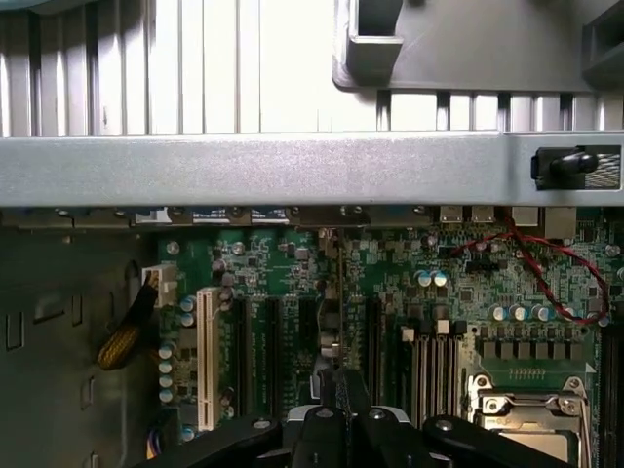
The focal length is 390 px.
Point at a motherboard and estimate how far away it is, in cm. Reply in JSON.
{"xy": [436, 309], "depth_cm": 23.3}
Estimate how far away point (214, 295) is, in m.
0.232
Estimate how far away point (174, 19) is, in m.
0.257
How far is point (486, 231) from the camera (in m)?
0.234
